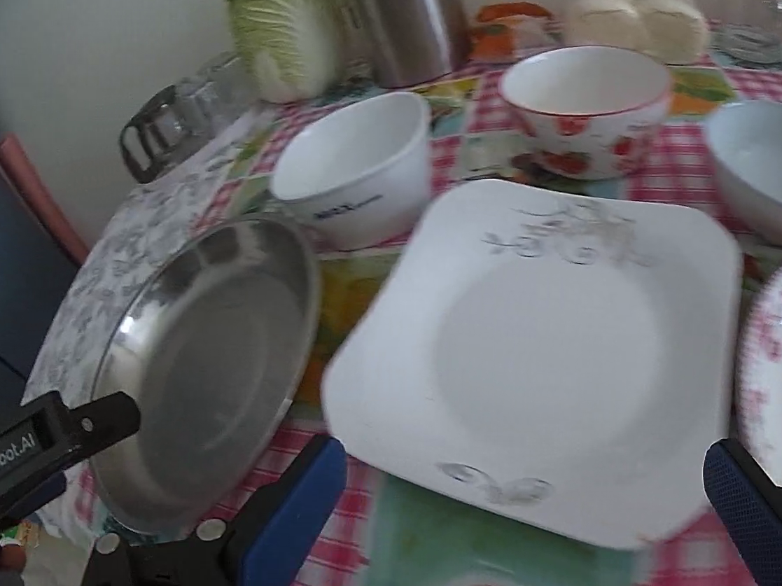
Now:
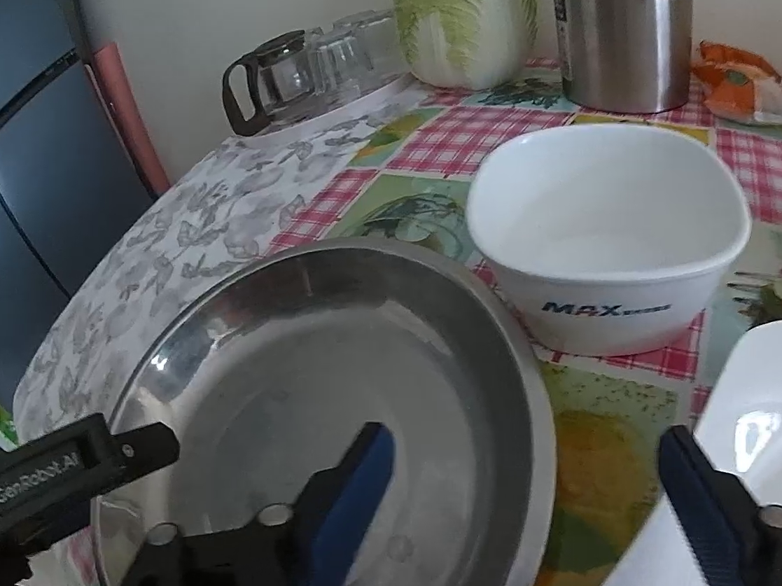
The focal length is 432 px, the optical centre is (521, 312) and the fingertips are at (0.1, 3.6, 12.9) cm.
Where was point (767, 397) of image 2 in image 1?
[459, 233]
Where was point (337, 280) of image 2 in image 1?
[221, 252]
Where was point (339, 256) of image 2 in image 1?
[217, 237]
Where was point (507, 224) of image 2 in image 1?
[312, 183]
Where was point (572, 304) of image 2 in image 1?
[325, 211]
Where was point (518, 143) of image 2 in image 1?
[312, 128]
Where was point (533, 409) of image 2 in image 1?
[311, 272]
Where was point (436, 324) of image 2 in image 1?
[277, 256]
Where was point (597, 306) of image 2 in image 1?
[337, 207]
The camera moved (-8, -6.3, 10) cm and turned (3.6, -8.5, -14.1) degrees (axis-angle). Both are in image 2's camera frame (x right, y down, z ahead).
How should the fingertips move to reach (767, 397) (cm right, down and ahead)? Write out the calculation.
Same point in image 1: (459, 233)
Lens distortion: too large to triangulate
Depth by eye ≈ 13.8 cm
Right of the camera ≈ 9.1 cm
Down from the camera ≈ 3.1 cm
From the fingertips = (right, down, depth) − fingertips = (9.1, 3.1, 13.8) − (0.1, 3.6, 12.9) = (9.0, -0.5, 0.9) cm
Would the fingertips close on that exact spot? no
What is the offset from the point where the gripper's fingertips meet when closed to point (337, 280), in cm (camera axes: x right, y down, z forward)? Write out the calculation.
Same point in image 1: (221, 252)
Lens distortion: too large to triangulate
Depth by eye ≈ 21.1 cm
Right of the camera ≈ -9.6 cm
Down from the camera ≈ -1.7 cm
From the fingertips = (right, down, depth) − fingertips = (-9.6, -1.7, 21.1) − (0.1, 3.6, 12.9) = (-9.7, -5.3, 8.2) cm
Would the fingertips close on that exact spot? no
